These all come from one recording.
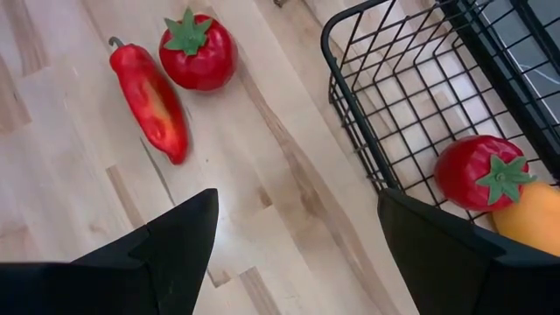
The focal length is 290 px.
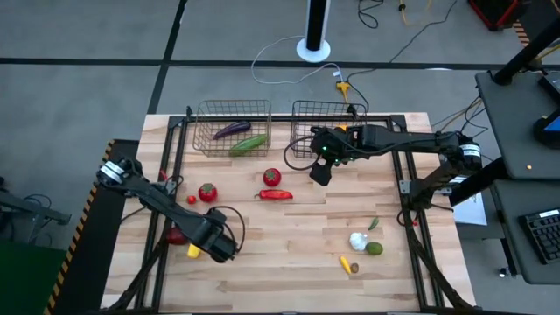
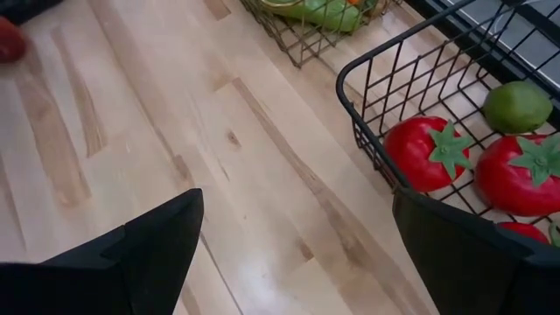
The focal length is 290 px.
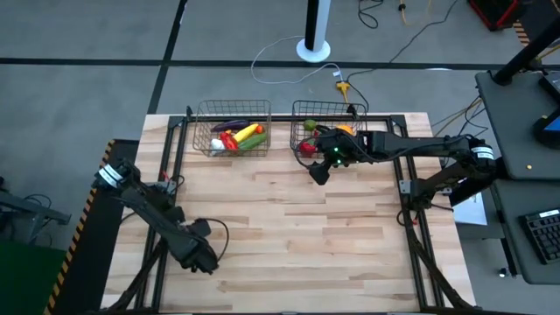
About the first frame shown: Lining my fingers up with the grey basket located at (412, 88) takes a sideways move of 13.4 centimetres right.
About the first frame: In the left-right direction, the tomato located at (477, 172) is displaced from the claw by 15.5 centimetres right.
